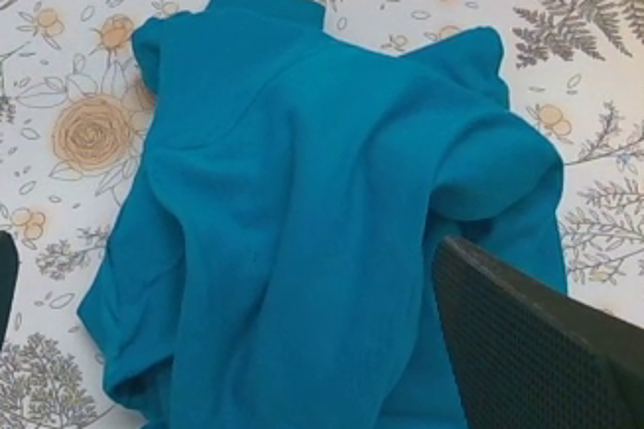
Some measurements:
Query: distance gripper fingertips→the fabric at 260,309?
Result: Looks like 12 centimeters.
